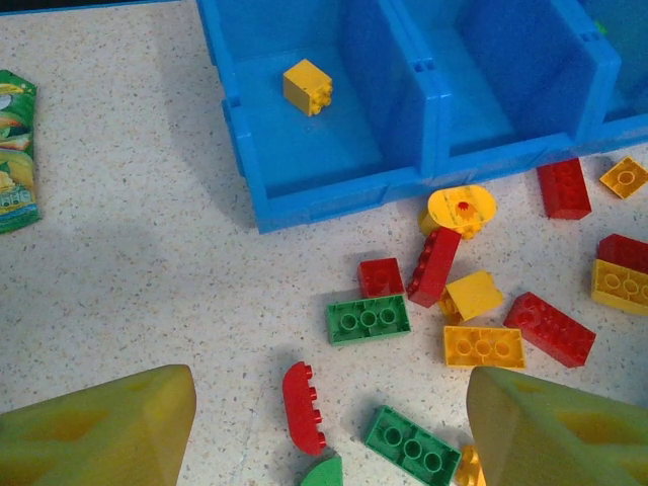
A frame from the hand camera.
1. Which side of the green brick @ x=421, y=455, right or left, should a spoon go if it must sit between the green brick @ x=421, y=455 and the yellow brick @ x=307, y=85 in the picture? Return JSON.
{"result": "left"}
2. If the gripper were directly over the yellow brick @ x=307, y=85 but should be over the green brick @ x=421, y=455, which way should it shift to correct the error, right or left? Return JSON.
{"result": "right"}
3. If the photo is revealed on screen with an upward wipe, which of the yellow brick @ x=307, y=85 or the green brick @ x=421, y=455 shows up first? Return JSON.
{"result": "the green brick"}
